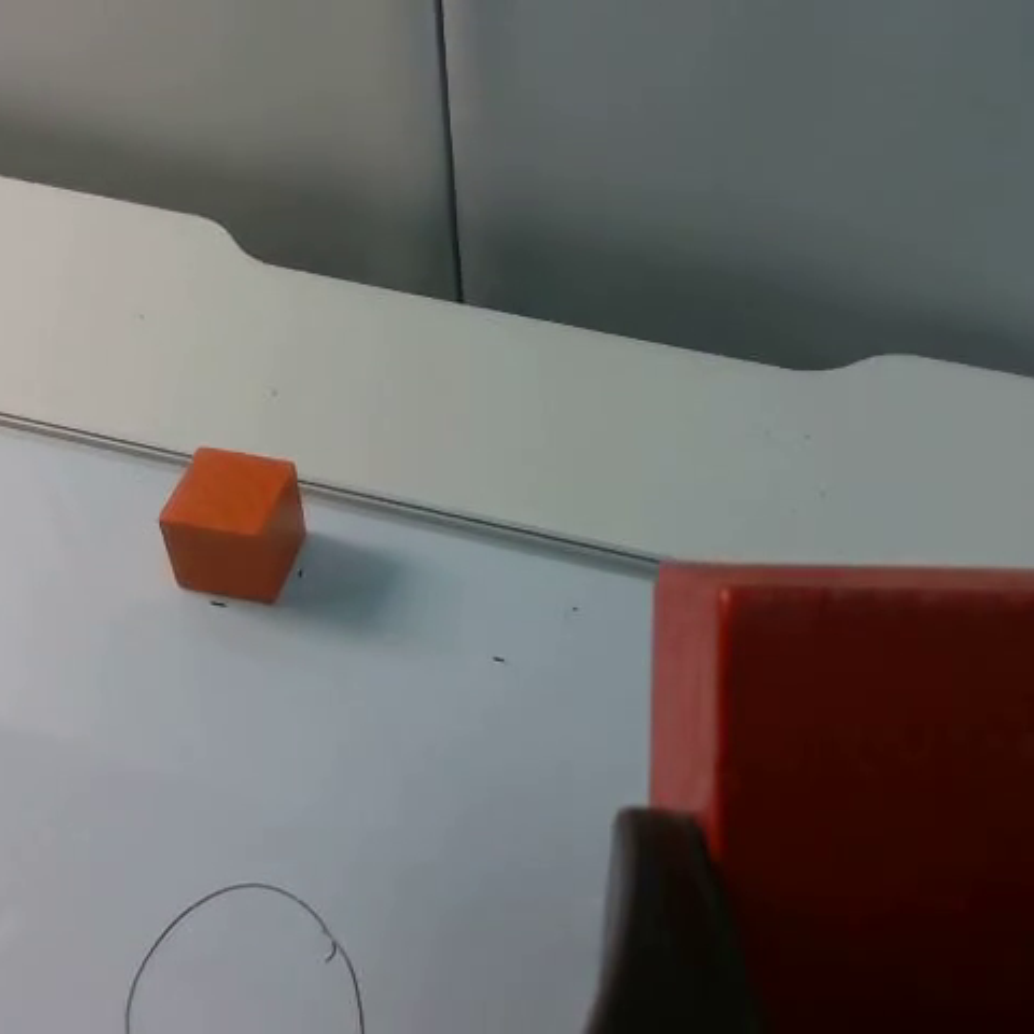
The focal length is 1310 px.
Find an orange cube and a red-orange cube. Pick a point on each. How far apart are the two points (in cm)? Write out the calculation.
Orange cube: pixel (233, 526), depth ≈ 59.2 cm
Red-orange cube: pixel (910, 785), depth ≈ 10.3 cm
Offset across the image ≈ 14.4 cm
Depth offset = 59.2 − 10.3 = 48.9 cm
Total distance = √(offset across the image² + depth offset²) = √(14.4² + 48.9²) = 51.0 cm
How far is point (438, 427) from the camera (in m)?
0.712
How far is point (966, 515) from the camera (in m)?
0.660
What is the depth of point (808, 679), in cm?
10.4
